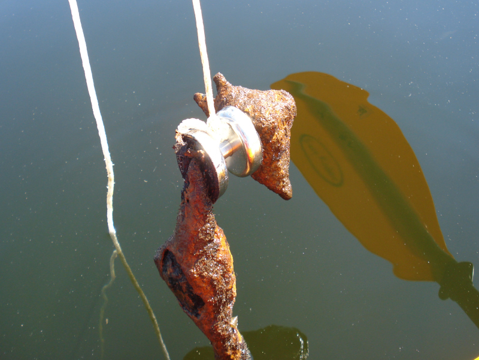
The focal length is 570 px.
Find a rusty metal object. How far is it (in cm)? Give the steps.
Location: (266, 125)
Opposite edges: (218, 72), (291, 196)
Size in the image = sqrt((291 - 218)^2 + (196 - 72)^2) = 144 px
Actual size ≈ 10.0 cm
Depth = focal length * actual size / size in the image = 570 * 10.0 / 144 = 39.6 cm
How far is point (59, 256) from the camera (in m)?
0.499
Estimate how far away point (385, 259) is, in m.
0.495
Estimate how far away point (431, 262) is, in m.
0.496
